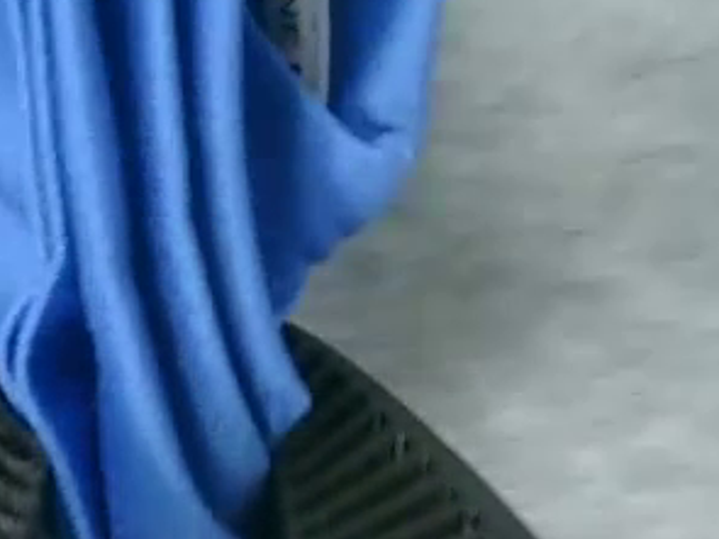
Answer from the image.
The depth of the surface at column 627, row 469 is 22 cm.
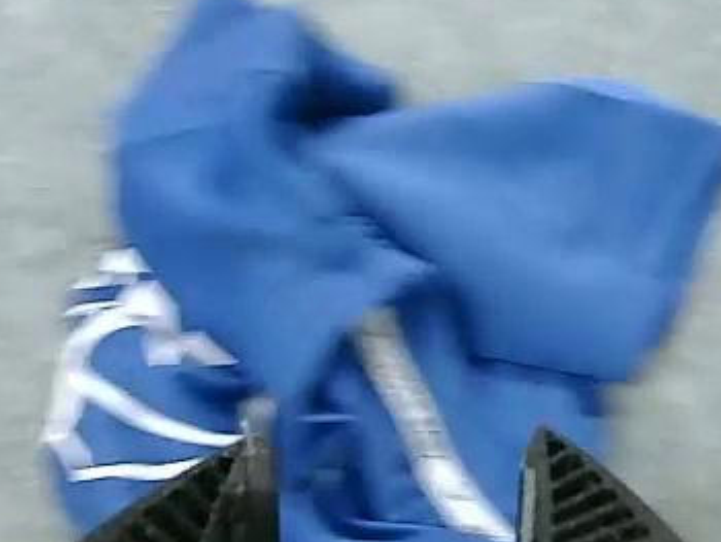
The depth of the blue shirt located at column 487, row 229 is 26 cm.
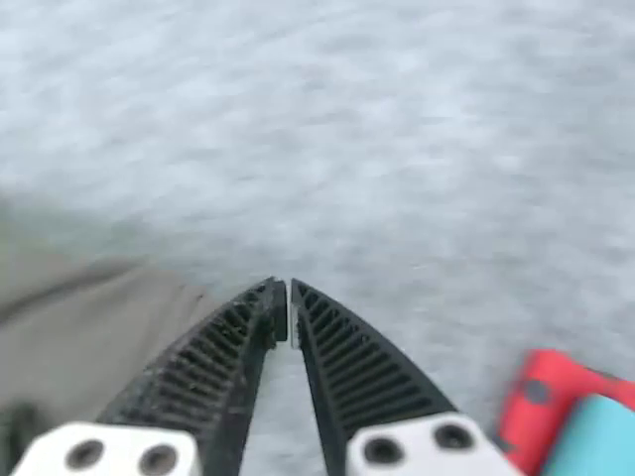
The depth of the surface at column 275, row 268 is 16 cm.
